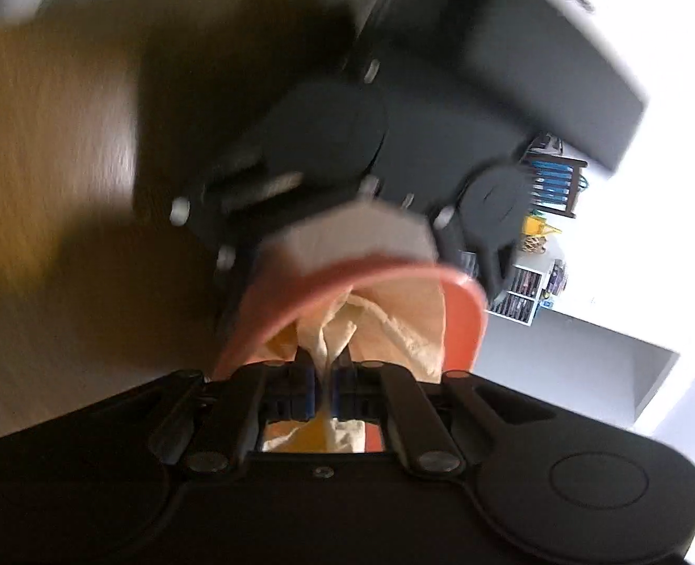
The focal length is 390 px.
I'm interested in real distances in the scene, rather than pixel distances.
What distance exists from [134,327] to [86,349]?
36 millimetres

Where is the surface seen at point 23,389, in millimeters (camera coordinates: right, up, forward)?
(-181, -65, 155)

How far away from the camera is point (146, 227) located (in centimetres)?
20.4

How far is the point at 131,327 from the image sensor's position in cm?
21.6

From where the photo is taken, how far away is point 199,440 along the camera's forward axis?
0.199 feet

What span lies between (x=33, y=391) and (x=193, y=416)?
6.77 inches

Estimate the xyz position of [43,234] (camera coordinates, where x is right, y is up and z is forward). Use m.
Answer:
(-0.153, 0.022, 0.149)

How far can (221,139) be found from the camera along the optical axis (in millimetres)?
227

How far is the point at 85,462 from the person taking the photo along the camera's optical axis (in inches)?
1.84

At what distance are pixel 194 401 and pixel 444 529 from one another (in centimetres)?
6.0

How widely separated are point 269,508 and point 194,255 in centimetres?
22.2

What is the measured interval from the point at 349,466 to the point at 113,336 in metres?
0.205

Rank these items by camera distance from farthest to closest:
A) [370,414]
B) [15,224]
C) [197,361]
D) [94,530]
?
[197,361]
[15,224]
[370,414]
[94,530]

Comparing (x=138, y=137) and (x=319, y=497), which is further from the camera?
(x=138, y=137)

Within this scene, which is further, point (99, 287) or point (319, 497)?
point (99, 287)

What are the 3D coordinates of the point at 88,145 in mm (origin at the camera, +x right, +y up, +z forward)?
(-132, 69, 156)

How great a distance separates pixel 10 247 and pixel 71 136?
0.064 metres

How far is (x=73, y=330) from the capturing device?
179 mm

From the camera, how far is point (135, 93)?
0.548 feet

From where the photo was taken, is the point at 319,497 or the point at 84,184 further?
the point at 84,184

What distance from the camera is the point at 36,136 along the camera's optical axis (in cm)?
13.0

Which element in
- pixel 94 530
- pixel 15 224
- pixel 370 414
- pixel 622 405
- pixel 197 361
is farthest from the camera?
pixel 622 405

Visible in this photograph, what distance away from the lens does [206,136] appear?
0.216 metres
